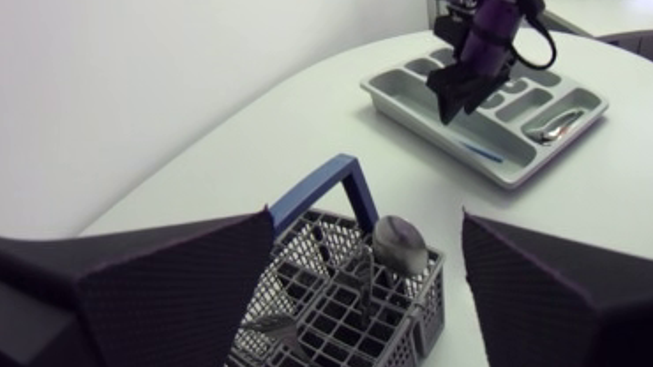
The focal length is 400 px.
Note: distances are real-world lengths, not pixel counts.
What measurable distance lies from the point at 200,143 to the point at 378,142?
36.4 centimetres

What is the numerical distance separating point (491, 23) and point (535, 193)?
0.24 m

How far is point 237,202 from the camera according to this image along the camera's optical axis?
0.62 meters

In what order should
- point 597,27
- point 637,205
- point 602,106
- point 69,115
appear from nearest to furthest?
point 637,205
point 602,106
point 69,115
point 597,27

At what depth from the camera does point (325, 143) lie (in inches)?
27.21

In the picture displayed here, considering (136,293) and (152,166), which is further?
(152,166)

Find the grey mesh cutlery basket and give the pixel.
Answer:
[332, 343]

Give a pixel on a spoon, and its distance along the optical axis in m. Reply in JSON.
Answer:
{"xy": [399, 242], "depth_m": 0.249}

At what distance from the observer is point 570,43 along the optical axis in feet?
2.57

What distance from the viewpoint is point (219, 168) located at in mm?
703

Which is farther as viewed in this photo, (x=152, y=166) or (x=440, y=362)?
(x=152, y=166)

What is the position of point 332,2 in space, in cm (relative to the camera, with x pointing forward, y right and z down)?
(99.2, 0.6, -47.9)

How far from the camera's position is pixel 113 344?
49 mm

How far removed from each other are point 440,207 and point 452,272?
0.355 feet

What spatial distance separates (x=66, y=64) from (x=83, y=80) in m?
0.04

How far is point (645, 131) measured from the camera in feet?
1.65

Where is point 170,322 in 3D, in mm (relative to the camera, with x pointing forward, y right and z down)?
(63, -28, 25)

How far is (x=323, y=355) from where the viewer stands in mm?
273

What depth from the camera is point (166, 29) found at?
68.4 centimetres
